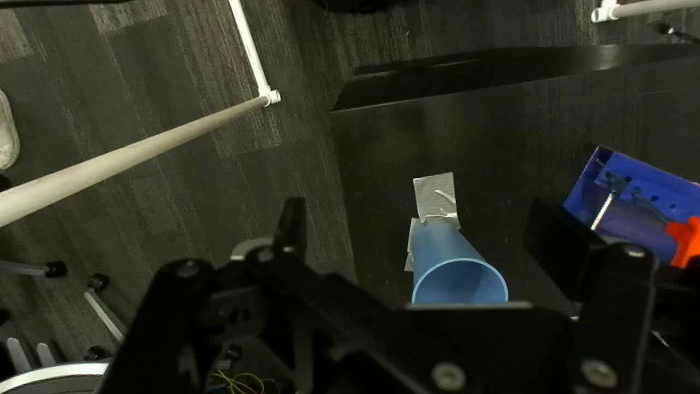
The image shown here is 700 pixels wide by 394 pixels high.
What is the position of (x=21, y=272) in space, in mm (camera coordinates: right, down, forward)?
(-1482, 332, 1804)

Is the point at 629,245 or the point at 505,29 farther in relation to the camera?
the point at 505,29

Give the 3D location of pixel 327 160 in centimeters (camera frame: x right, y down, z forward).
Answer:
(-10.0, -15.9, 166.6)

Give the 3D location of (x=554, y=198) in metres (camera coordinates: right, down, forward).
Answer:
(0.254, 0.000, 0.502)

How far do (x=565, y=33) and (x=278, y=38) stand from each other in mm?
1061

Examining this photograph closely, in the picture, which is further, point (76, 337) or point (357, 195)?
point (76, 337)

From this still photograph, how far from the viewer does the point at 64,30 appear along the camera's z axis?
1.587m

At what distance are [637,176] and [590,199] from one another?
53 millimetres

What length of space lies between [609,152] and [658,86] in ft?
0.280

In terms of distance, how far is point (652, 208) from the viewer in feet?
1.460

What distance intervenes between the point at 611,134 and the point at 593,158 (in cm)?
3.2

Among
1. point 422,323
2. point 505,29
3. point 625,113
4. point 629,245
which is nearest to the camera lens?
point 422,323

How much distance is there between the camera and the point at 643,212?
45.5cm

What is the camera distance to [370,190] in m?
0.515

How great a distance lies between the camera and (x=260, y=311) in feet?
0.376

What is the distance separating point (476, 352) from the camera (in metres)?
0.081

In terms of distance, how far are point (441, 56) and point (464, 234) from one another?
1.167 metres

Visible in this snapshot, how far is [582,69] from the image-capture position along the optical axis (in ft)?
1.545

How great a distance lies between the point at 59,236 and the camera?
1858 mm

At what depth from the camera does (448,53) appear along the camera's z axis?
4.968 feet

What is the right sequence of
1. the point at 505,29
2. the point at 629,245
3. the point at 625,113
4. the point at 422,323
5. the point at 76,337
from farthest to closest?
the point at 76,337
the point at 505,29
the point at 625,113
the point at 629,245
the point at 422,323

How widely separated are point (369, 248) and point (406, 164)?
4.93 inches

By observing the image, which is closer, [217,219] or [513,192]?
[513,192]
